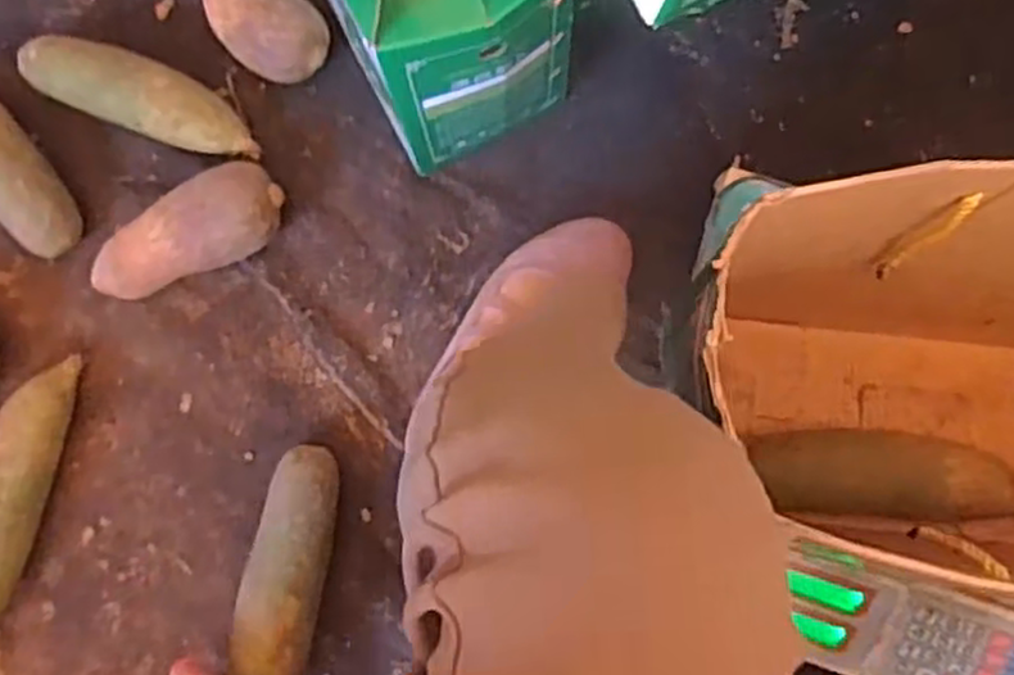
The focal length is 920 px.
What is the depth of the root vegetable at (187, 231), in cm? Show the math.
Edges: (96, 290), (275, 182)
Actual span ≈ 16.7 cm
Span in pixels = √((275 - 96)² + (290 - 182)²) = 209 px
Depth = focal length × actual span / span in pixels = 920 × 16.7 / 209 = 73.5 cm
